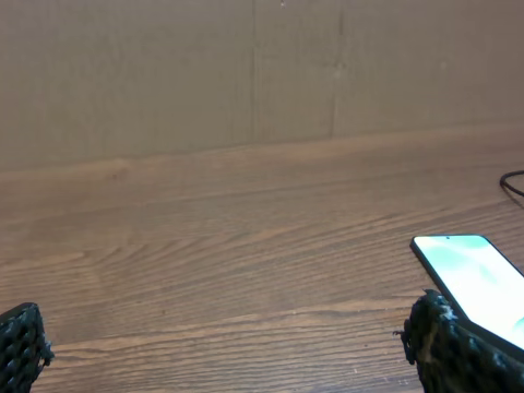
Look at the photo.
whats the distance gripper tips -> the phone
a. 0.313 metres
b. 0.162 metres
a.

